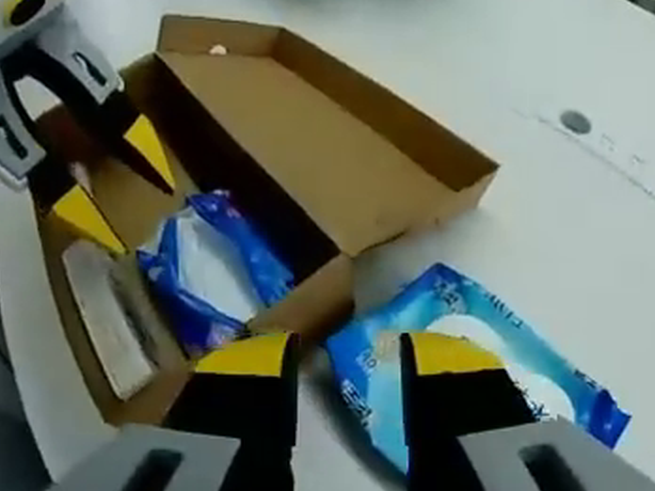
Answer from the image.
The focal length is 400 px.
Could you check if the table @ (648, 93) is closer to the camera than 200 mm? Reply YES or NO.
NO
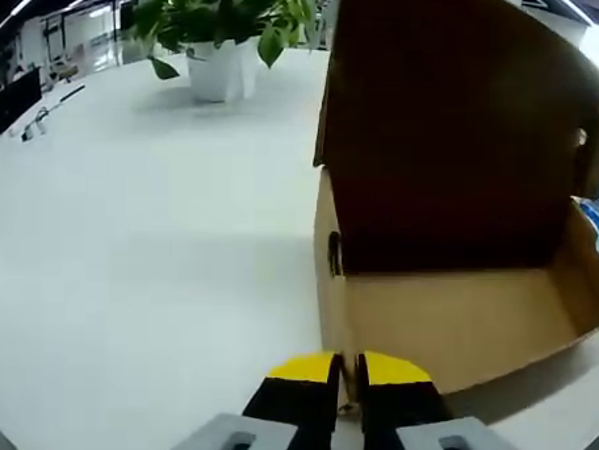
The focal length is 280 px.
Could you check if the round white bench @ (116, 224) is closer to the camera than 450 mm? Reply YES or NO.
YES
